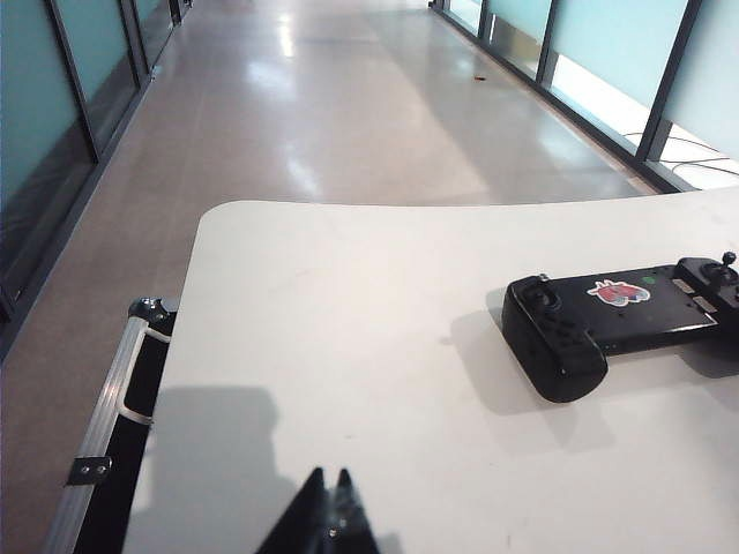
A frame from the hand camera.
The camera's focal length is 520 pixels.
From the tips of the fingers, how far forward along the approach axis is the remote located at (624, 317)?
28.7 cm
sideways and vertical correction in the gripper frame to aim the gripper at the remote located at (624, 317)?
20.0 cm right; 15.0 cm down
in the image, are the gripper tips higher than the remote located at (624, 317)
no
